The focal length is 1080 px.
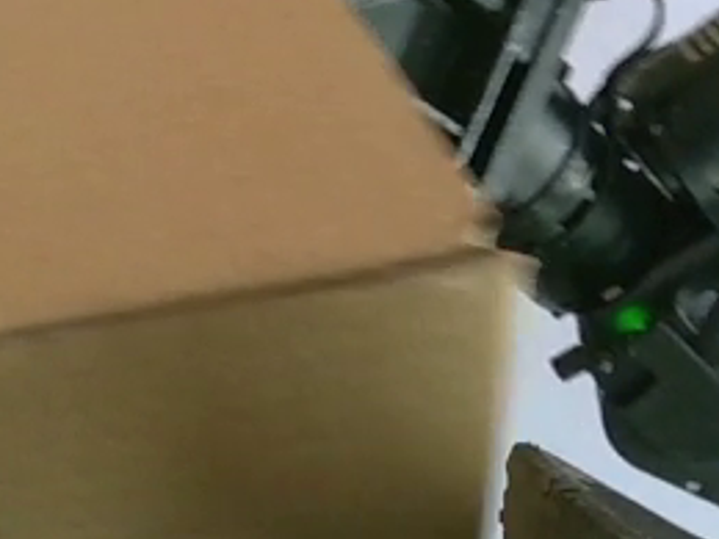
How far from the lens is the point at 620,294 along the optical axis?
39.7cm

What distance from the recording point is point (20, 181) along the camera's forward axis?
0.335ft

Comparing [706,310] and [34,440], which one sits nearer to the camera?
[34,440]

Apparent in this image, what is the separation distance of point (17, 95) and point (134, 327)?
41 millimetres

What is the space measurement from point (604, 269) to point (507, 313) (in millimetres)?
301

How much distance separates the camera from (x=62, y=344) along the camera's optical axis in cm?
8.7

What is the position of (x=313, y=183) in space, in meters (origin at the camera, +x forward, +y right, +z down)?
(0.101, -0.004, -0.008)

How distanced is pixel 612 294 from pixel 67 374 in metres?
0.329

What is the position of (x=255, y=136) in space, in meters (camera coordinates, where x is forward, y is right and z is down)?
(0.108, -0.010, -0.013)

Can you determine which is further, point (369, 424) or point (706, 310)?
point (706, 310)

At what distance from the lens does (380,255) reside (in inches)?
3.66

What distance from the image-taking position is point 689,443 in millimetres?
386

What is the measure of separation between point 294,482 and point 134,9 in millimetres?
63

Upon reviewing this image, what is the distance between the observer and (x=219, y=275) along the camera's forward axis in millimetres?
91

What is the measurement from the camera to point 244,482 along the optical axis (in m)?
0.101

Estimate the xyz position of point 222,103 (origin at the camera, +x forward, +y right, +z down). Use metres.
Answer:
(0.113, -0.014, -0.017)

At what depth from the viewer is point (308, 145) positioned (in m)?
0.106

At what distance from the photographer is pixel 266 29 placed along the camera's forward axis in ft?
0.413
